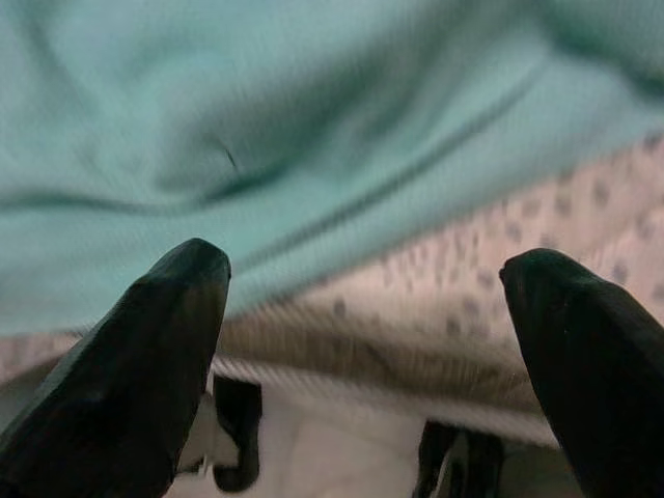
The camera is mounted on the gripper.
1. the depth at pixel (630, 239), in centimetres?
17.1 centimetres.
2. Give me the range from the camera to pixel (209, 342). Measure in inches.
3.5 inches.
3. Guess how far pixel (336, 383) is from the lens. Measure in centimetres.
19.8 centimetres.
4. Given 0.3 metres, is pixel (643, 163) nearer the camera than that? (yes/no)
Yes.
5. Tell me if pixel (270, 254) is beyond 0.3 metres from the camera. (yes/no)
No.
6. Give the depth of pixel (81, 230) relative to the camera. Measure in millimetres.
182 millimetres.
